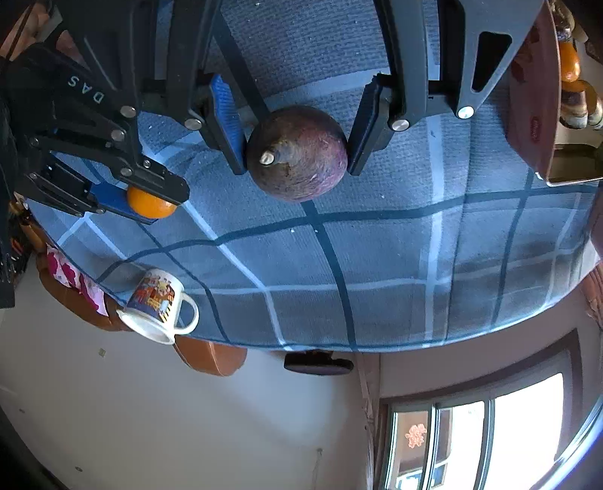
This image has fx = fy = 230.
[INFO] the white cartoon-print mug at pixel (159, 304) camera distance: 280 millimeters.
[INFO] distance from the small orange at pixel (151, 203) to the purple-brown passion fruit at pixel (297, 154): 101 millimeters.
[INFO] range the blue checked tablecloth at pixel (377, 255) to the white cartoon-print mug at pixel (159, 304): 297 millimeters.
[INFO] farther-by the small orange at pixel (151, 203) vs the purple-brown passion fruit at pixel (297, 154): 34 millimeters.
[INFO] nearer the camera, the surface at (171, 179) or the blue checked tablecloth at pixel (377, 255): The surface at (171, 179).
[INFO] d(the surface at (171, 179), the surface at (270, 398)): 2428 millimeters.
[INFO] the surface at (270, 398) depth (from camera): 1846 millimeters.
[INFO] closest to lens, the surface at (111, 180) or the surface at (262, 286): The surface at (111, 180).
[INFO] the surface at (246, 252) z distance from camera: 241 millimeters.
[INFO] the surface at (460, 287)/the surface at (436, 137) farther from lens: The surface at (460, 287).
